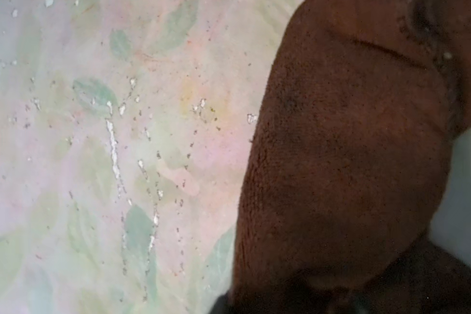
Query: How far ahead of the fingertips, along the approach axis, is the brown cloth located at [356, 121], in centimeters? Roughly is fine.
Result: approximately 5 cm
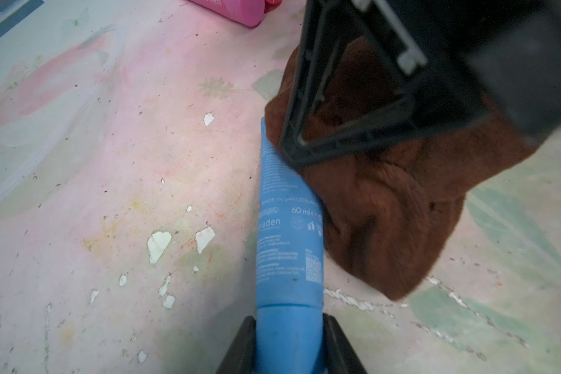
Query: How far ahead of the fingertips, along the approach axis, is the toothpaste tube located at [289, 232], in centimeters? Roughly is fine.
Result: approximately 1 cm
